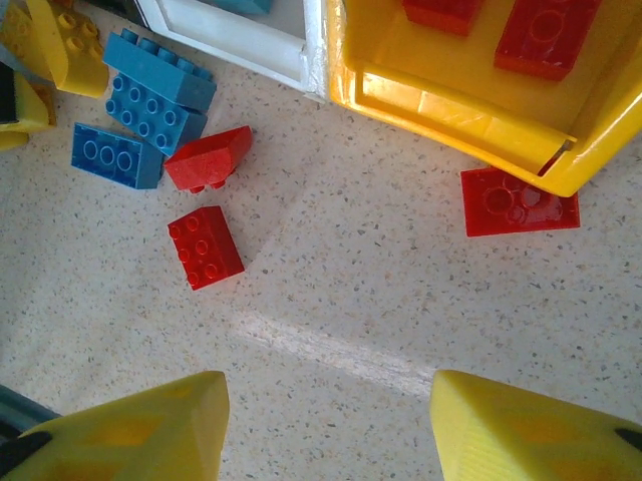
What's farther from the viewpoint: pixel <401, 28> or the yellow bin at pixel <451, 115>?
pixel <401, 28>

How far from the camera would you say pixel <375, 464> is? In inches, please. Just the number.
9.9

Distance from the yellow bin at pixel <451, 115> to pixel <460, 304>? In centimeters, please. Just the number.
10.3

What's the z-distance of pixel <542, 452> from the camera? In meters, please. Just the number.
0.057

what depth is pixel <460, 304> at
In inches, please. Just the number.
8.6

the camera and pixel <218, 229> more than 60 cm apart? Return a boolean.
False

